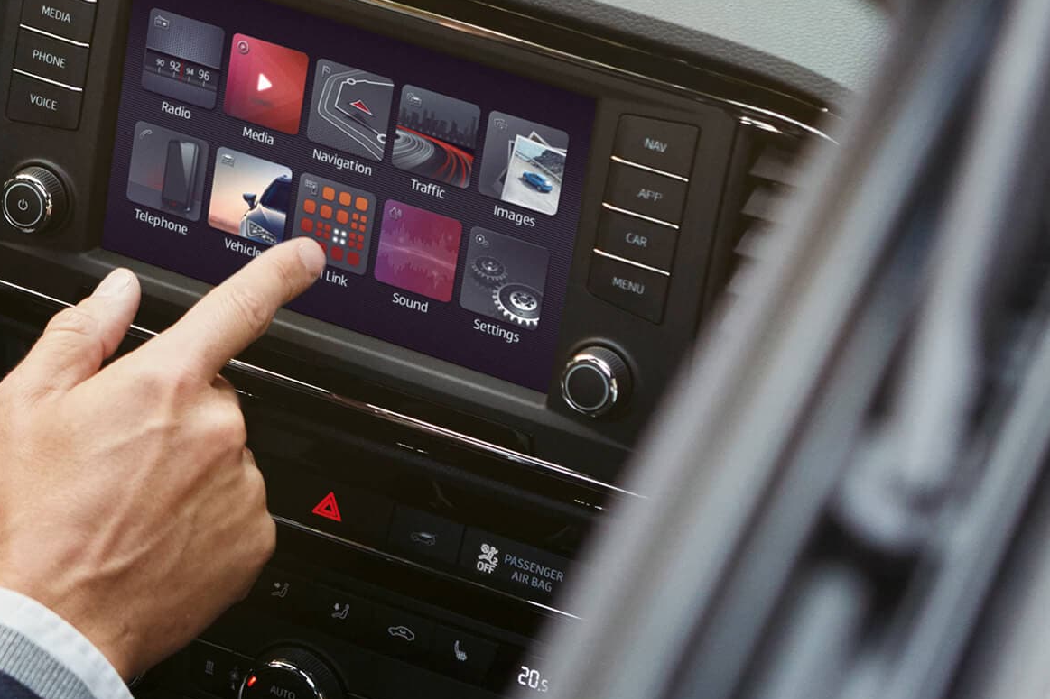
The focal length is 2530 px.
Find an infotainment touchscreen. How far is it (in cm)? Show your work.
Pixel: (352, 171)
Edges: (125, 74), (569, 268)
Span in the image = √((569 - 125)² + (268 - 74)²) = 485 px
Real span ≈ 16.8 cm
Distance = focal length × real span / span in the image = 2530 × 16.8 / 485 = 87.6 cm
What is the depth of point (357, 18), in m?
0.855
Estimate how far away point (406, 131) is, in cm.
86.3
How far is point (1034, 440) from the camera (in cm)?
42.6
